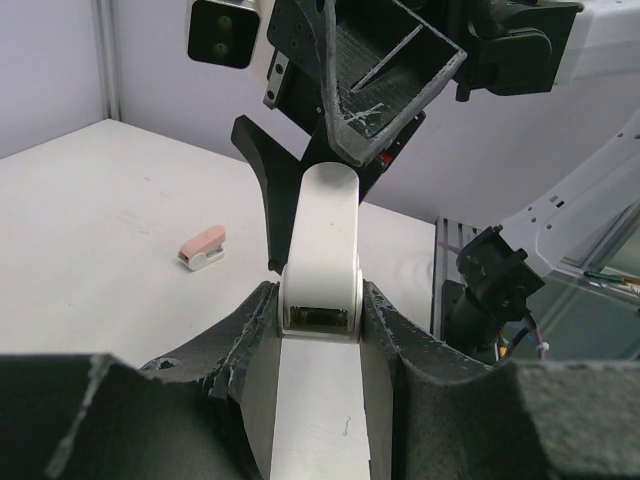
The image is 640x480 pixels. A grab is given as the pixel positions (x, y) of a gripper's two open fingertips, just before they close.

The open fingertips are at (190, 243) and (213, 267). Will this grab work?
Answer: Yes

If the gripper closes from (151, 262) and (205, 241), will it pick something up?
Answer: No

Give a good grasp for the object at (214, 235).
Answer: [[177, 265], [227, 243]]

